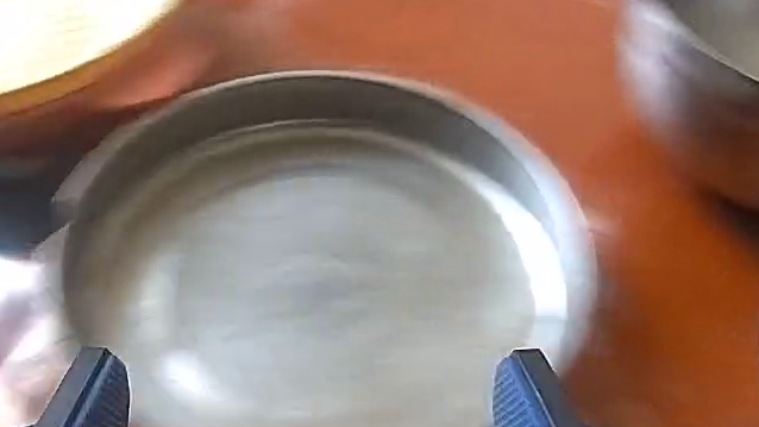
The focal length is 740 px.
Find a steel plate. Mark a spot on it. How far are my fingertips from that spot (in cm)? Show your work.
Where the fingertips would meet: pixel (323, 371), depth: about 12.9 cm
Steel plate: pixel (318, 274), depth: about 19.5 cm
Forward = object depth - fingertip depth = 19.5 - 12.9 = 6.6 cm
Right of the fingertips: about -0.1 cm
Down from the fingertips: about -0.9 cm
Distance = sqrt(forward^2 + right^2 + down^2) = sqrt(6.6^2 + (-0.1)^2 + (-0.9)^2) = 6.7 cm
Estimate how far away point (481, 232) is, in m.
0.20
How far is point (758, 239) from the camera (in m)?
0.21
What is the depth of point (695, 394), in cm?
17.2
